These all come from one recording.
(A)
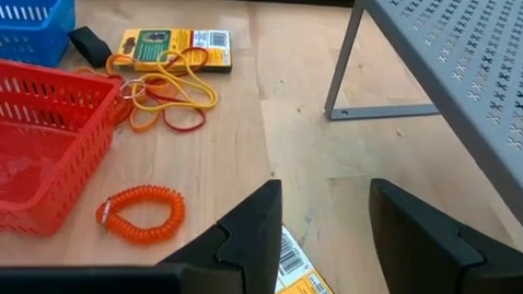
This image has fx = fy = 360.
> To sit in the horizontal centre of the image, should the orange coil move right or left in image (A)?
Right
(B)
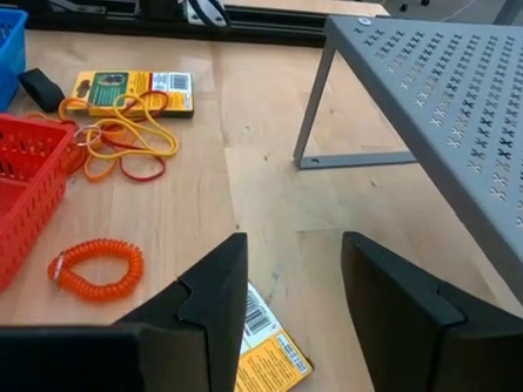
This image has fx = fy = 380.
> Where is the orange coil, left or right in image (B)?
Left
